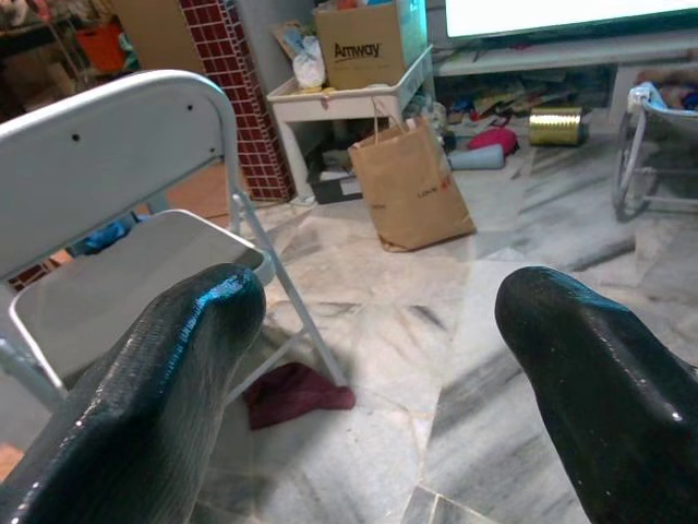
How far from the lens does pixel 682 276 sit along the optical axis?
41.99 inches

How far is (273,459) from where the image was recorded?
3.042 feet

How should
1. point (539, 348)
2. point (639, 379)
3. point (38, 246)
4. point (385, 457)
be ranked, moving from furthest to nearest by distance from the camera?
point (385, 457) → point (38, 246) → point (539, 348) → point (639, 379)

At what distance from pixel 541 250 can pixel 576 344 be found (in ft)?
4.15

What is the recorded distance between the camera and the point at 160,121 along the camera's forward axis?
22.05 inches

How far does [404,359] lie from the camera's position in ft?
3.44

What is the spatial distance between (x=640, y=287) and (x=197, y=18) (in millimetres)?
1476

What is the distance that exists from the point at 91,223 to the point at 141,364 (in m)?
0.60

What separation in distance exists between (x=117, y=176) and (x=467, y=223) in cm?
100.0

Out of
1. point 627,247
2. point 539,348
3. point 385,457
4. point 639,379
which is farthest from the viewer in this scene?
point 627,247

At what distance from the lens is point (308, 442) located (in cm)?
93.9

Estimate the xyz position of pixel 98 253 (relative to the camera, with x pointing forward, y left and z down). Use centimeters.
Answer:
(89.8, 51.4, -1.8)

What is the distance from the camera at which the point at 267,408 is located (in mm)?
1012

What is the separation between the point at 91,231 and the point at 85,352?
22.5 cm

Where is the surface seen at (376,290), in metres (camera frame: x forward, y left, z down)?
(1.244, -0.071, 0.079)

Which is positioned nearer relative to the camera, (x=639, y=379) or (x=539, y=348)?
(x=639, y=379)

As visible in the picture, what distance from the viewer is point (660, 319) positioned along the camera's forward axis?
987 millimetres

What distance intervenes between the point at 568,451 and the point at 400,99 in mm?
1431

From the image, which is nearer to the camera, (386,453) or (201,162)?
(201,162)

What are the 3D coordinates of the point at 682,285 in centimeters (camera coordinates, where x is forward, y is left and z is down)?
(104.6, -78.7, 5.4)

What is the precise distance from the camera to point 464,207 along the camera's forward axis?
1309mm

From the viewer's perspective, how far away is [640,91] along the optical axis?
1.20 meters

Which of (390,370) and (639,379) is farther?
(390,370)
